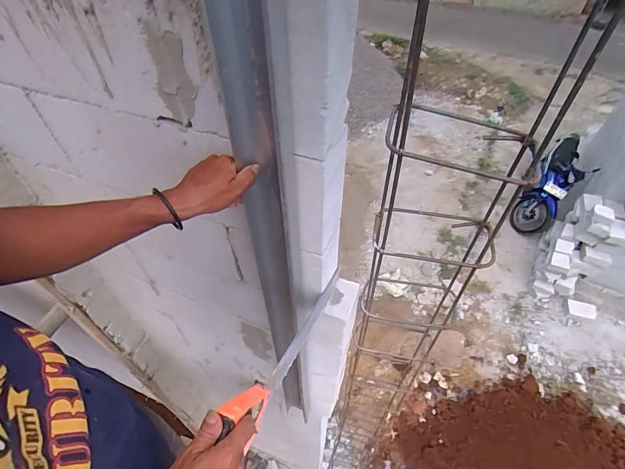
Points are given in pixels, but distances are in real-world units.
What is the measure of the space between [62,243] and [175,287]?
0.639 m

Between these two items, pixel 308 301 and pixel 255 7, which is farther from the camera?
pixel 308 301

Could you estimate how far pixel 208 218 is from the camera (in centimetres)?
66.6

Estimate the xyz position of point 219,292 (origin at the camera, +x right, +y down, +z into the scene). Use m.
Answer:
(-0.239, 0.149, 0.915)

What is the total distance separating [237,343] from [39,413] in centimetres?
89.4

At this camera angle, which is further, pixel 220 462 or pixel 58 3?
pixel 58 3

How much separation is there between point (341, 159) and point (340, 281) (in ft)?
1.160

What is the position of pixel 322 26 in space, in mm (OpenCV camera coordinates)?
(9, -195, 333)

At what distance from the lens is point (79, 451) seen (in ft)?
0.901

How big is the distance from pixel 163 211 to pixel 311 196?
20.1cm

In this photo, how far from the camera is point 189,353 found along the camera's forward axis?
1.454 metres

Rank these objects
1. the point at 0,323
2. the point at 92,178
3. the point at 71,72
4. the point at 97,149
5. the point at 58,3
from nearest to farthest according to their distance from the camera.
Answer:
the point at 0,323, the point at 58,3, the point at 71,72, the point at 97,149, the point at 92,178

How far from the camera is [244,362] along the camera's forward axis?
4.055 ft

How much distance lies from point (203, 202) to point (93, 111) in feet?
0.997

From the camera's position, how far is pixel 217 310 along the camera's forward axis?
1.002 metres

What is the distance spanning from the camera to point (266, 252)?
0.659m

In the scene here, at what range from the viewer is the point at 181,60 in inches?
17.01

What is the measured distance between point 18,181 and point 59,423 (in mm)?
819

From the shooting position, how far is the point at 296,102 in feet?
1.317

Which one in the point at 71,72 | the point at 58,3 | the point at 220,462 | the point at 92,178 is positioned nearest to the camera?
the point at 220,462

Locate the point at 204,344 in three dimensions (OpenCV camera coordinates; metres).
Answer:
(-0.391, 0.399, 1.286)

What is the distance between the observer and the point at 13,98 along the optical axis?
2.076ft

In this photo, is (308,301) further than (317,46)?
Yes
